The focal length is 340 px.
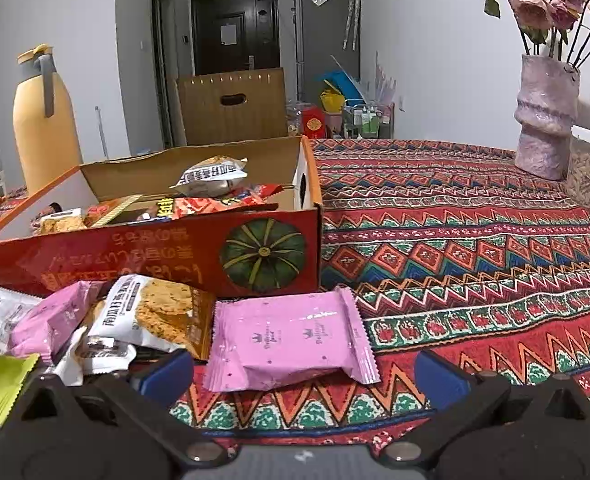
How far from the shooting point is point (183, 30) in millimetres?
3741

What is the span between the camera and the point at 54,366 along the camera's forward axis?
0.156 m

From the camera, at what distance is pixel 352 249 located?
0.992ft

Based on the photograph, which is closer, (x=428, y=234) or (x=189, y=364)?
(x=189, y=364)

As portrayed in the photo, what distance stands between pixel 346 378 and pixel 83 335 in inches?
6.72

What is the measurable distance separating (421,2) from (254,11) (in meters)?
3.513

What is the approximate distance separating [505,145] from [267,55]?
13.815 feet

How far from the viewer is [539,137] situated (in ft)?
1.641

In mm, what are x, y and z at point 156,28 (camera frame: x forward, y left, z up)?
(2918, 1495, 2308)

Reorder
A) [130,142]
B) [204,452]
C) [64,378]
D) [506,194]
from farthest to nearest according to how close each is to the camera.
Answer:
[130,142] > [506,194] > [64,378] > [204,452]

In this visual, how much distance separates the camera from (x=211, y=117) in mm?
1125

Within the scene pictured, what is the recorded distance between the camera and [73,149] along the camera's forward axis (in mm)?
573

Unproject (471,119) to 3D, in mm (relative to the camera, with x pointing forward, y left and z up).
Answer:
(1037, -618, 444)

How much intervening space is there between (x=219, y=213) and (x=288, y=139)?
228mm

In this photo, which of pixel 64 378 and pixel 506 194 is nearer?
pixel 64 378

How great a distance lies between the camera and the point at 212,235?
0.713 feet

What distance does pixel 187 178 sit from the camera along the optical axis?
0.267m

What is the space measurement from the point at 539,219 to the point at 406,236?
212 millimetres

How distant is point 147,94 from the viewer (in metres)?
2.890

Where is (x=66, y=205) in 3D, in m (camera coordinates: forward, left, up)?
(0.369, 0.298, 0.052)

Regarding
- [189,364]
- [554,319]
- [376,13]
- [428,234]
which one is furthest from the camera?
[376,13]

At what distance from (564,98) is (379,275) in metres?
0.536

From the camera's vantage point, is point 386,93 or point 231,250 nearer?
point 231,250
